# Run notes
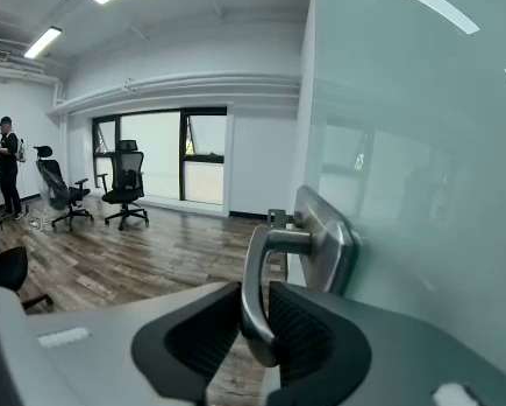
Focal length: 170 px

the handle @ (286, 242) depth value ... 0.15 m.
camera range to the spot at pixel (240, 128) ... 2.41 m.
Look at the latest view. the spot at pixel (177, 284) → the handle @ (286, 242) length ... 1.51 m.
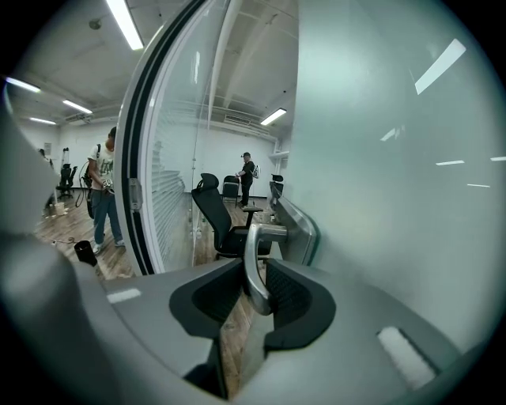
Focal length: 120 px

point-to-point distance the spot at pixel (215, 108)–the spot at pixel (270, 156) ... 2.72 m.
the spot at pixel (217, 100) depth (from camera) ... 2.99 m.
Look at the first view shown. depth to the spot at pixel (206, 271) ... 1.54 m.
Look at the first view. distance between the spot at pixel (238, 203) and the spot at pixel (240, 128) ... 1.13 m.
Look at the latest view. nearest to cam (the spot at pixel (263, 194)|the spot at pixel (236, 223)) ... The spot at pixel (236, 223).
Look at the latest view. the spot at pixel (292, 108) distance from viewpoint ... 2.96 m.
